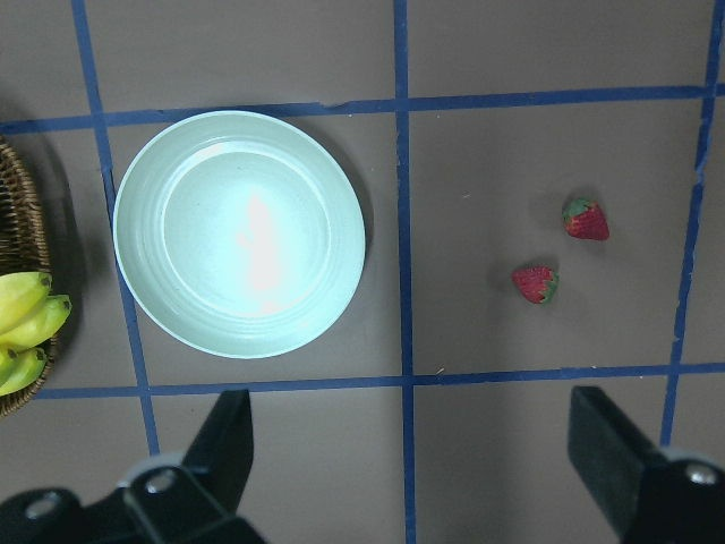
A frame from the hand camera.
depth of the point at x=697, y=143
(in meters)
0.420 m
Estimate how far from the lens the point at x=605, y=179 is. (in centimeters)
42.8 cm
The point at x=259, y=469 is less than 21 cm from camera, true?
No
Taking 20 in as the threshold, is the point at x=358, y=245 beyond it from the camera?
No
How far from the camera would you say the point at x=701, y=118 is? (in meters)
0.415 m
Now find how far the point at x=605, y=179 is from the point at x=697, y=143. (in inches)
3.0 in
